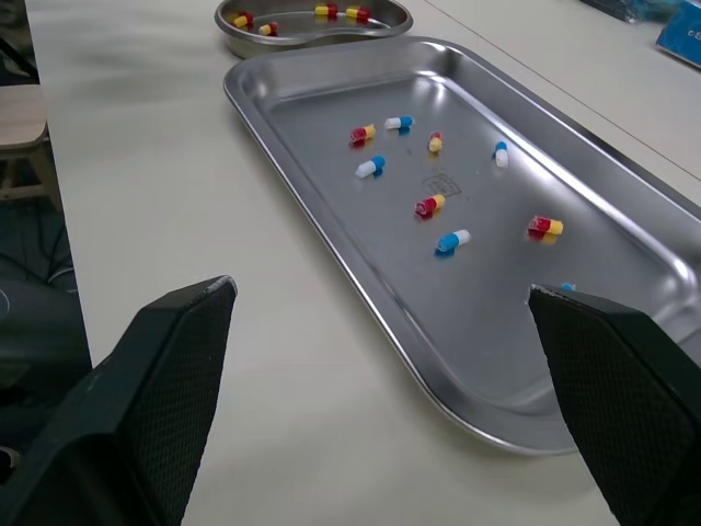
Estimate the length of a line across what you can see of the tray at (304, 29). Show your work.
Physical span ≈ 15.9 cm
Edge pixels: (221, 29), (408, 29)
Span in pixels = 408 − 221 = 187 px
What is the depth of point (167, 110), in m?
0.29
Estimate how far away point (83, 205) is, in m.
0.23
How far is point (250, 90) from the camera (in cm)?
29.5
